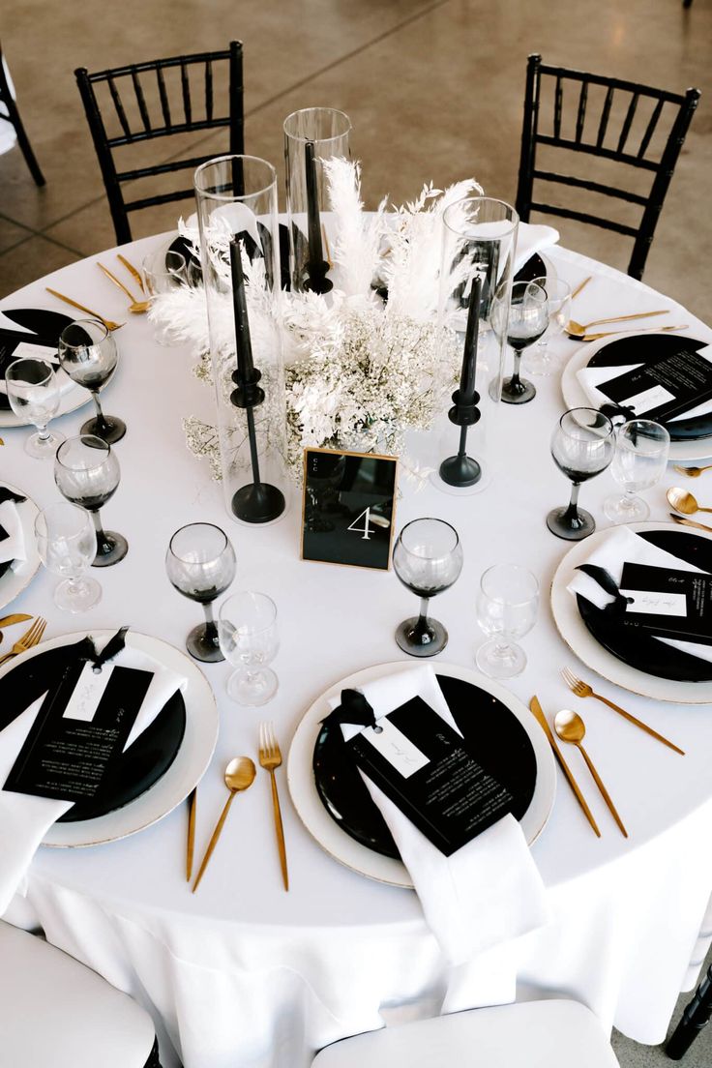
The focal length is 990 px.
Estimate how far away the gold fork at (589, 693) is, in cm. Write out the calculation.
Edge pixels: (562, 672), (683, 756)
Actual span across the view ≈ 21.3 cm
Span in pixels = √((683 − 562)² + (756 − 672)²) = 147 px
Distance from the camera = focal length × actual span ÷ span in pixels = 990 × 21.3 ÷ 147 = 143.4 cm
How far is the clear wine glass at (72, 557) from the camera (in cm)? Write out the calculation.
Edge pixels: (61, 502), (77, 613)
Actual span across the view ≈ 17.5 cm
Span in pixels = √((77 − 61)² + (613 − 502)²) = 112 px
Distance from the camera = focal length × actual span ÷ span in pixels = 990 × 17.5 ÷ 112 = 154.7 cm
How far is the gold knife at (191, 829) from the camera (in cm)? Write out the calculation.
Edge pixels: (192, 791), (189, 882)
Actual span across the view ≈ 11.7 cm
Span in pixels = √((192 − 189)² + (882 − 791)²) = 91 px
Distance from the camera = focal length × actual span ÷ span in pixels = 990 × 11.7 ÷ 91 = 127.3 cm
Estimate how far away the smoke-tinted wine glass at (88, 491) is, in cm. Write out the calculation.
Edge pixels: (84, 435), (97, 568)
Actual span across the view ≈ 21.4 cm
Span in pixels = √((97 − 84)² + (568 − 435)²) = 134 px
Distance from the camera = focal length × actual span ÷ span in pixels = 990 × 21.4 ÷ 134 = 158.1 cm
